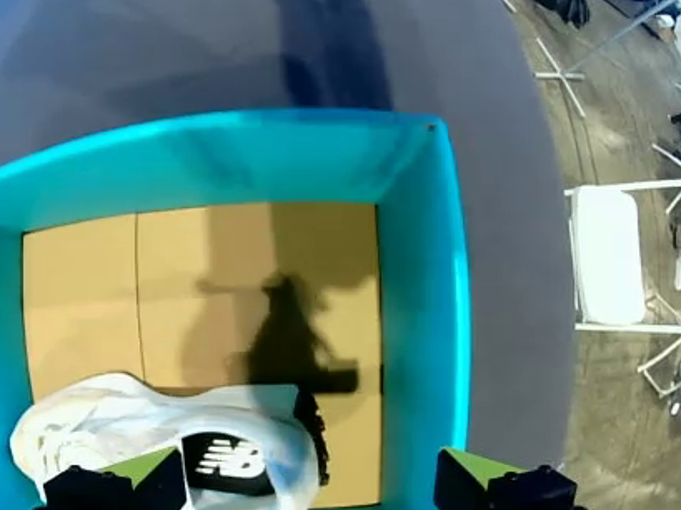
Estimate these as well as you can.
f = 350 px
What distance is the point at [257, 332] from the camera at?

281 mm

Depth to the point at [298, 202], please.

301 mm

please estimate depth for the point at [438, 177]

180 mm

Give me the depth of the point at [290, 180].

251 mm

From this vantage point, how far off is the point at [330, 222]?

303 mm

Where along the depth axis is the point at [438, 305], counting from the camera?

187 mm

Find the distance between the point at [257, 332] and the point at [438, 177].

190 mm

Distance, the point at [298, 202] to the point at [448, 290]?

168 mm

